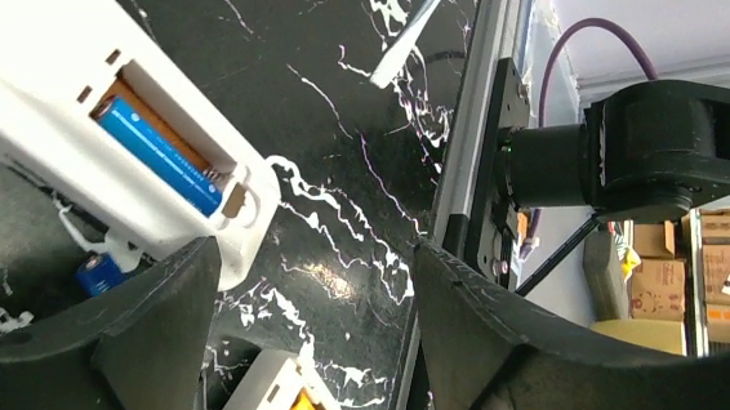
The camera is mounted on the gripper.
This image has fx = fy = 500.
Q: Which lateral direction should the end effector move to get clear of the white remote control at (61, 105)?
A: Right
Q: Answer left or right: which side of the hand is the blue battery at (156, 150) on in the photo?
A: Left
